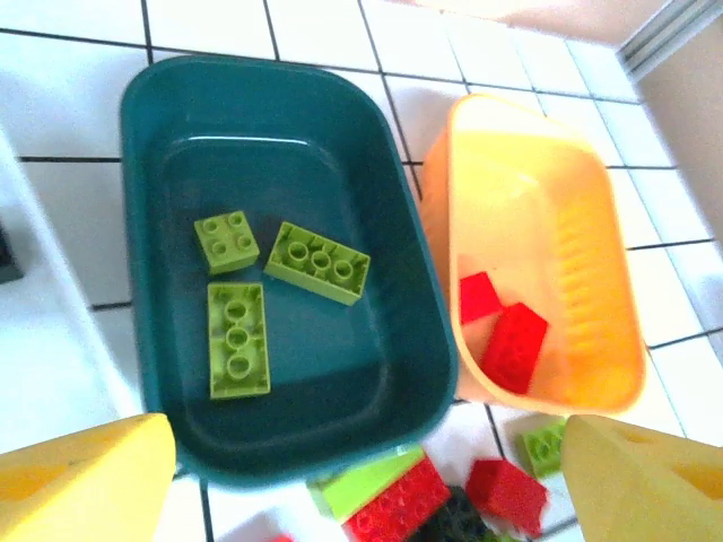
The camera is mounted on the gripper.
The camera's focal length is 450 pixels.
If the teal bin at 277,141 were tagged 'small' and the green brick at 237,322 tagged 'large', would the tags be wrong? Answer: yes
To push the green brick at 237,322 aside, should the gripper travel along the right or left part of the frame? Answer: left
